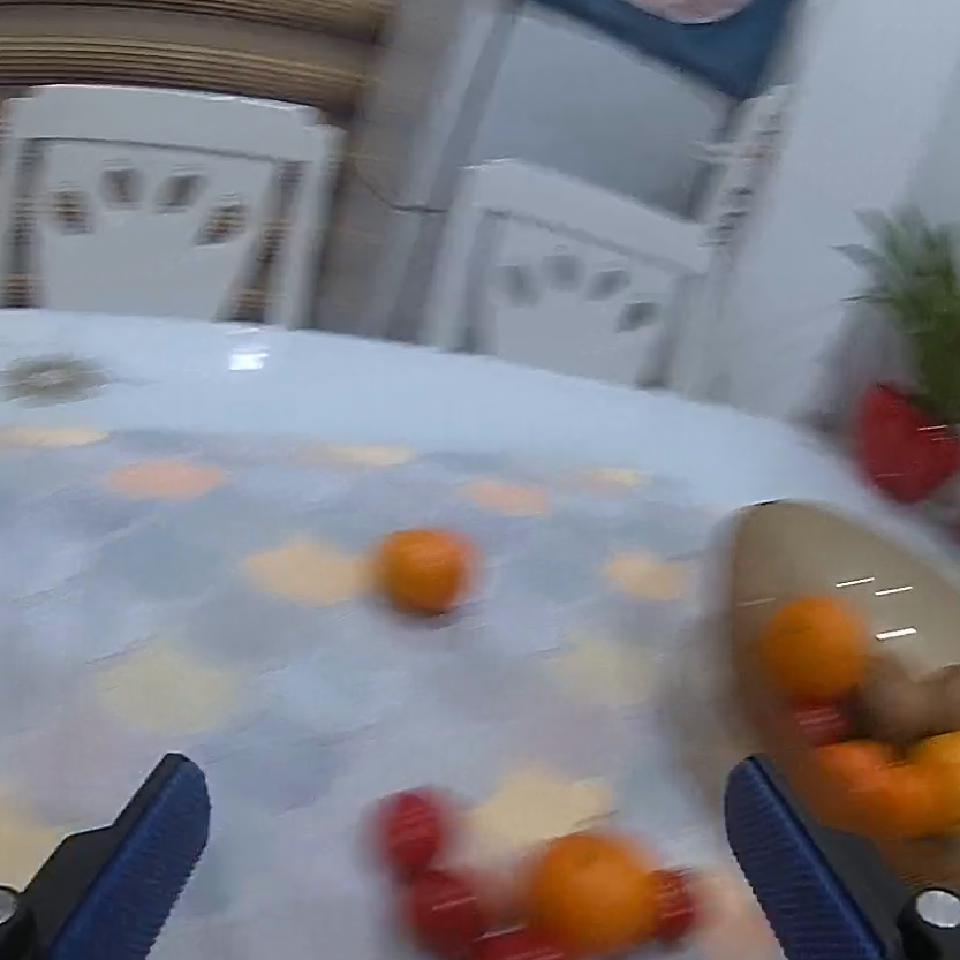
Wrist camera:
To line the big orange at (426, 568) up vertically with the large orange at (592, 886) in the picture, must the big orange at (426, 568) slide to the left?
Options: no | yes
no
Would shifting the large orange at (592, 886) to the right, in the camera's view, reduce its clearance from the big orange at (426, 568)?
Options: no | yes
no
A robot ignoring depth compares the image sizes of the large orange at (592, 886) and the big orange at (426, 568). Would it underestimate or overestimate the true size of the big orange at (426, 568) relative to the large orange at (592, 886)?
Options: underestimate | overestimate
underestimate
